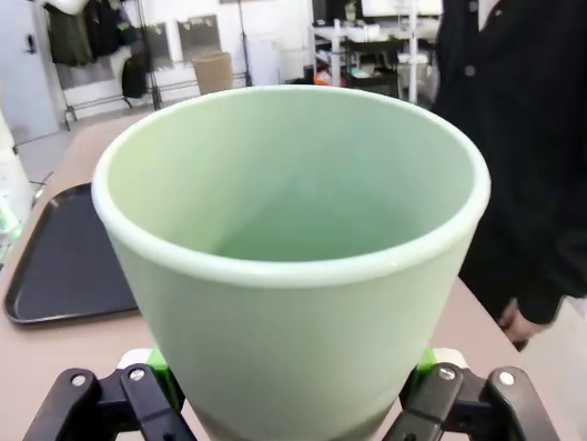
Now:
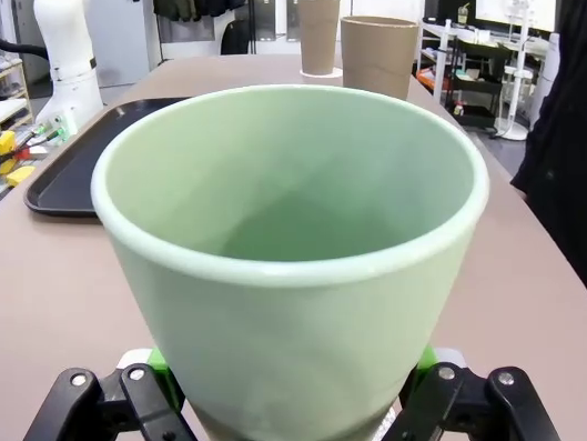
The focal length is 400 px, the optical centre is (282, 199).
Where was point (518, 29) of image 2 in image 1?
[407, 17]
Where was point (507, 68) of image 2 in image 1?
[401, 57]
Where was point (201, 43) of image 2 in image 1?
[102, 84]
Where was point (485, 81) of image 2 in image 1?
[381, 74]
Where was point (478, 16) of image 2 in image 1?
[366, 12]
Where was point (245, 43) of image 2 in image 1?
[144, 76]
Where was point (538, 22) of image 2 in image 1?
[426, 8]
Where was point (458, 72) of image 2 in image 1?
[354, 71]
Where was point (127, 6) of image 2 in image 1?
[25, 60]
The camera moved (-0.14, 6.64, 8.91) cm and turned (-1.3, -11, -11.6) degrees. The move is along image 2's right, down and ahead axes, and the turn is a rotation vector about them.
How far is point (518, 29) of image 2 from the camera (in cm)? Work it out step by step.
Same point in image 1: (407, 17)
Lens distortion: too large to triangulate
Depth ~ 274.0 cm
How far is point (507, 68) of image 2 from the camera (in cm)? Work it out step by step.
Same point in image 1: (401, 57)
Lens distortion: too large to triangulate
Depth ~ 249.9 cm
